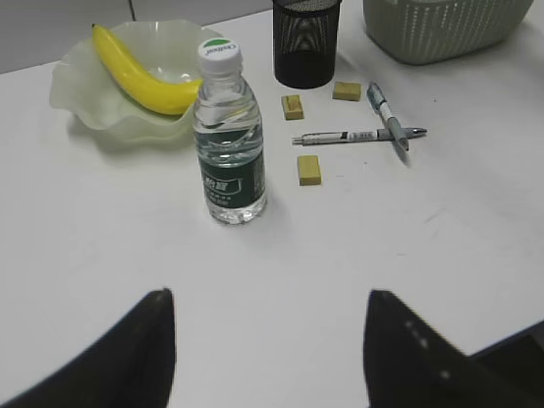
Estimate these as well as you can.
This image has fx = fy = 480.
The 3D distance between the spot at (85, 405) and the spot at (134, 150) comes to 48.2 cm.
The segment joining the spot at (174, 100) and the spot at (106, 367) has a length of 48.7 cm.
The bottle at (227, 144) is at a depth of 37.7 cm.
The real-world distance between the spot at (344, 278) and the bottle at (227, 144) is approximately 15.0 cm.
The range from the camera to the spot at (134, 150) is 52.8 cm.
In this image, the spot at (71, 320) is behind the spot at (85, 405) by roughly 32.1 cm.
Between the spot at (174, 100) and the spot at (344, 278), the nearer to the camera turns out to be the spot at (344, 278).
